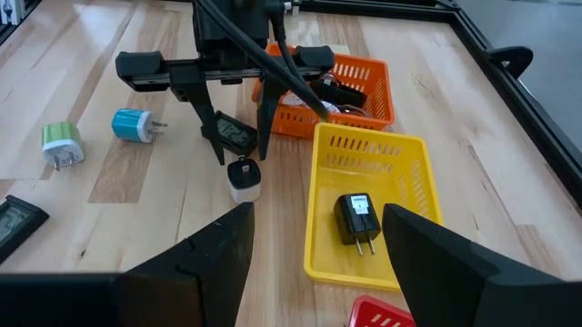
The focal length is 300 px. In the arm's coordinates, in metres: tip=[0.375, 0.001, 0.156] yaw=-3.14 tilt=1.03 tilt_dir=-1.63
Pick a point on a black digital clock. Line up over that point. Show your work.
Black digital clock: at (23, 217)
Where the gripper would land: (281, 315)
Error right in the picture ≈ -0.226 m
Error up in the picture ≈ 0.066 m
Picture right, in the arm's axes = (cos(yaw), sin(yaw)) = (cos(-3.14), sin(-3.14)) = (-1.000, -0.002)
Picture up, in the arm's axes = (-sin(yaw), cos(yaw)) = (0.002, -1.000)
Move = error right × picture right + error up × picture up = -0.226 × (-1.000, -0.002) + 0.066 × (0.002, -1.000) = (0.226, -0.066) m
New position = tip + move = (0.375, 0.001) + (0.226, -0.066) = (0.601, -0.065) m
Distance to move = √(0.226² + (-0.066)²) = 0.235 m
Already lined up (within 0.02 m)? 0.235 ≥ 0.02, so no
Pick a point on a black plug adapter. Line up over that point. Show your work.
Black plug adapter: at (356, 219)
Where the gripper would land: (281, 315)
Error right in the picture ≈ 0.062 m
Error up in the picture ≈ 0.073 m
Picture right, in the arm's axes = (cos(yaw), sin(yaw)) = (cos(-3.14), sin(-3.14)) = (-1.000, -0.002)
Picture up, in the arm's axes = (-sin(yaw), cos(yaw)) = (0.002, -1.000)
Move = error right × picture right + error up × picture up = 0.062 × (-1.000, -0.002) + 0.073 × (0.002, -1.000) = (-0.062, -0.073) m
New position = tip + move = (0.375, 0.001) + (-0.062, -0.073) = (0.313, -0.072) m
Distance to move = √((-0.062)² + (-0.073)²) = 0.096 m
Already lined up (within 0.02 m)? 0.096 ≥ 0.02, so no
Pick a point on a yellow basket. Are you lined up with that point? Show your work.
Yellow basket: at (370, 162)
Where the gripper would land: (281, 315)
Error right in the picture ≈ 0.092 m
Error up in the picture ≈ 0.152 m
Picture right, in the arm's axes = (cos(yaw), sin(yaw)) = (cos(-3.14), sin(-3.14)) = (-1.000, -0.002)
Picture up, in the arm's axes = (-sin(yaw), cos(yaw)) = (0.002, -1.000)
Move = error right × picture right + error up × picture up = 0.092 × (-1.000, -0.002) + 0.152 × (0.002, -1.000) = (-0.092, -0.152) m
New position = tip + move = (0.375, 0.001) + (-0.092, -0.152) = (0.283, -0.151) m
Distance to move = √((-0.092)² + (-0.152)²) = 0.178 m
Lined up (within 0.02 m)? 0.178 ≥ 0.02, so no
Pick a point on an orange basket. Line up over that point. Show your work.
Orange basket: at (360, 73)
Where the gripper would land: (281, 315)
Error right in the picture ≈ 0.091 m
Error up in the picture ≈ 0.279 m
Picture right, in the arm's axes = (cos(yaw), sin(yaw)) = (cos(-3.14), sin(-3.14)) = (-1.000, -0.002)
Picture up, in the arm's axes = (-sin(yaw), cos(yaw)) = (0.002, -1.000)
Move = error right × picture right + error up × picture up = 0.091 × (-1.000, -0.002) + 0.279 × (0.002, -1.000) = (-0.090, -0.279) m
New position = tip + move = (0.375, 0.001) + (-0.090, -0.279) = (0.285, -0.278) m
Distance to move = √((-0.090)² + (-0.279)²) = 0.293 m
Already lined up (within 0.02 m)? 0.293 ≥ 0.02, so no
